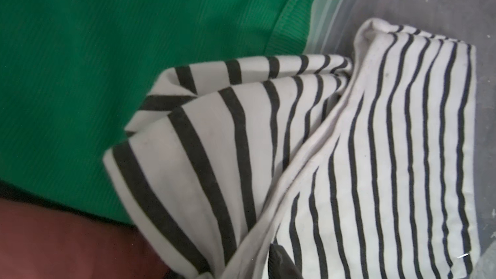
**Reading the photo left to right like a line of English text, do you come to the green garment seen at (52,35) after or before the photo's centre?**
before

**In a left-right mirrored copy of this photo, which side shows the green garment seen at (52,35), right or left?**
right

